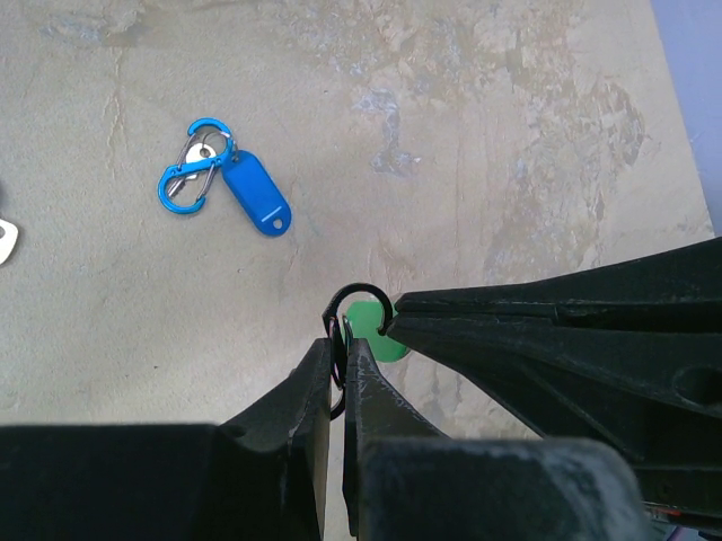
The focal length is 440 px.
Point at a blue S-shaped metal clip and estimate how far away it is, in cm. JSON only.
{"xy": [172, 180], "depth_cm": 21.5}
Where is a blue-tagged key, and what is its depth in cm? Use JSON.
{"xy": [262, 200], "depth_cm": 23.2}
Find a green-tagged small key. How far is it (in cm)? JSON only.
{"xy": [364, 315], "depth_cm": 15.4}
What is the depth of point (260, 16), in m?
0.240
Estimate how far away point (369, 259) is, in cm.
26.8
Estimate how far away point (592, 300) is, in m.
0.111
